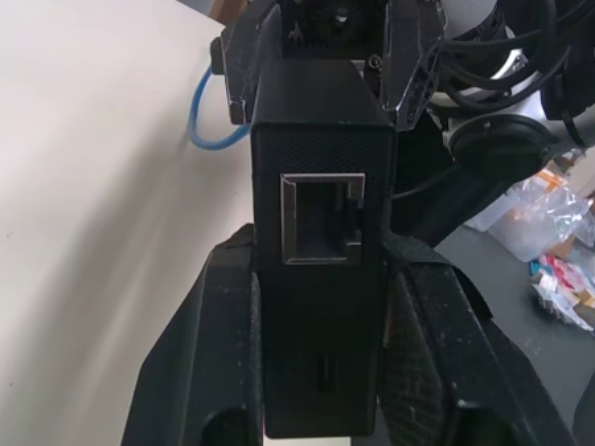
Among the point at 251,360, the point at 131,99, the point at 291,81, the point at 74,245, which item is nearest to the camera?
the point at 251,360

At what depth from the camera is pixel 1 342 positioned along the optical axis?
208mm

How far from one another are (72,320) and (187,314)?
0.18 m

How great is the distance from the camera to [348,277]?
0.264 feet

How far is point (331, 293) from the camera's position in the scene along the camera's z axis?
0.266 feet

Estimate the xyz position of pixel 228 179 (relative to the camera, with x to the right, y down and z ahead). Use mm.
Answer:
(-50, -32, 376)

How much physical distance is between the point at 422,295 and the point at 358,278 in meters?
0.01

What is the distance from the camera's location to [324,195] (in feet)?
0.26

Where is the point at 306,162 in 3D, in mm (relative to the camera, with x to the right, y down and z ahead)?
(1, -9, 77)

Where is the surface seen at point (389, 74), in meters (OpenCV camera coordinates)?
(0.023, -0.037, 0.129)

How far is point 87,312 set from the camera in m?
0.24

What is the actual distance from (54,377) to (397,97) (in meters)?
0.17

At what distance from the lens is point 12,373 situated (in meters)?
0.20

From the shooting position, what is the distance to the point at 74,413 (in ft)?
0.66

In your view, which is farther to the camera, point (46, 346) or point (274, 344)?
point (46, 346)

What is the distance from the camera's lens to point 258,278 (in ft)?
0.26

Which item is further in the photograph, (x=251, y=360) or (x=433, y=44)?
(x=433, y=44)

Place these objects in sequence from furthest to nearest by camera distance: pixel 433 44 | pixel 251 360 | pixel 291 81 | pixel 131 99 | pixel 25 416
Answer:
pixel 131 99
pixel 25 416
pixel 433 44
pixel 291 81
pixel 251 360

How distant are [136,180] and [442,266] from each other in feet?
0.91

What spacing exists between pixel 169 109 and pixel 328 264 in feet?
1.20

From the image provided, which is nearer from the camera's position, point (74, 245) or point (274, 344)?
point (274, 344)

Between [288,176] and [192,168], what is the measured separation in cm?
29.9

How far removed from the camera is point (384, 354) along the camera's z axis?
0.09 meters
